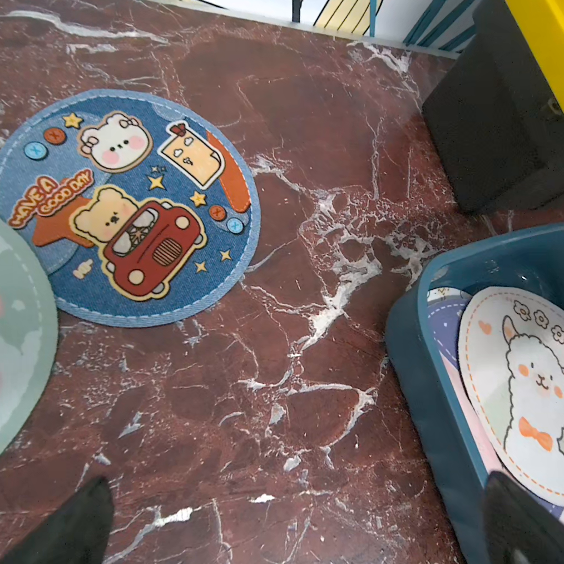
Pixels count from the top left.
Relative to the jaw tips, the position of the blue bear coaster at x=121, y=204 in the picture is higher.
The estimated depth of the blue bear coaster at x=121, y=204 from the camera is 27.1 centimetres.
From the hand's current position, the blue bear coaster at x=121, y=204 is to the left.
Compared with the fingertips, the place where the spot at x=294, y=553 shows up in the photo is lower.
